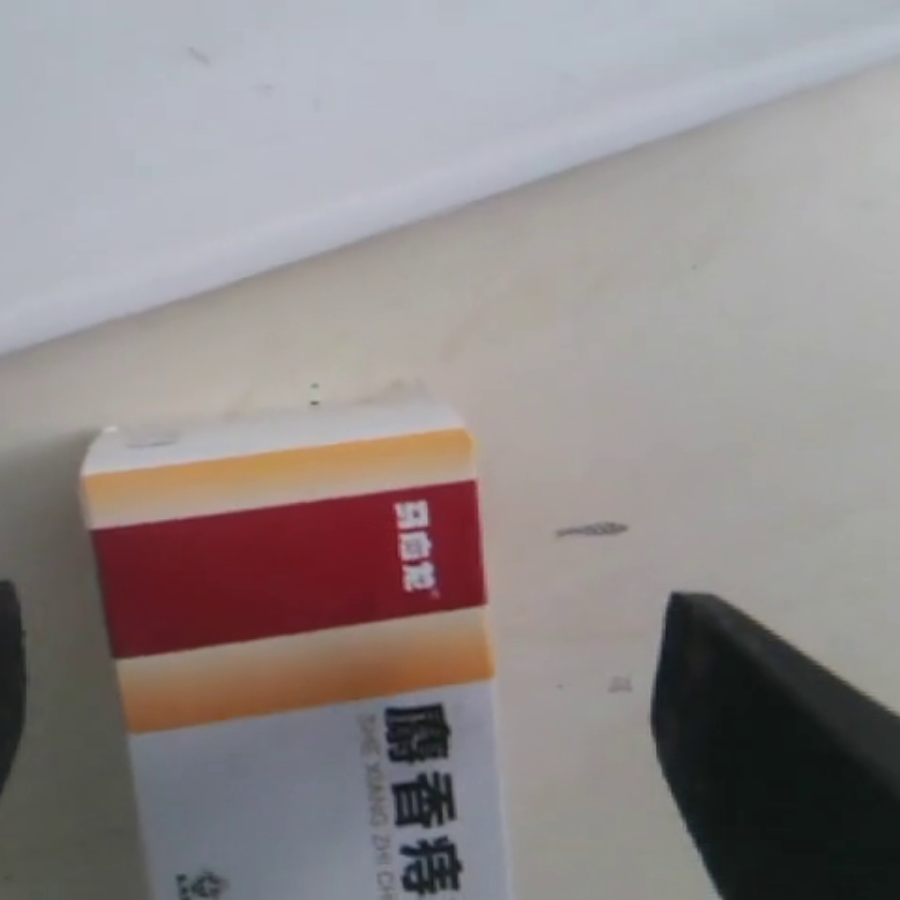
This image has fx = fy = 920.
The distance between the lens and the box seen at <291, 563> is 5.4 inches.
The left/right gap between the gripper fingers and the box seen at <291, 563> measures 0.4 inches left.
